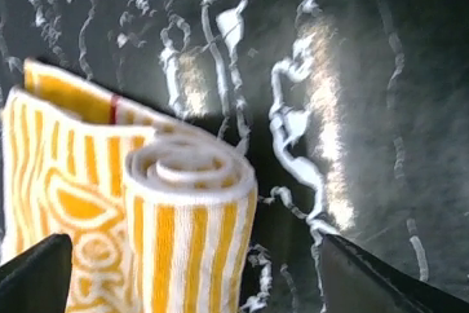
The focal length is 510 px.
the striped towel at pixel (153, 198) offset left or right of the gripper - 2.2 centimetres to the left.
forward end effector travel left to the striped towel at pixel (153, 198) - 7.8 centimetres.
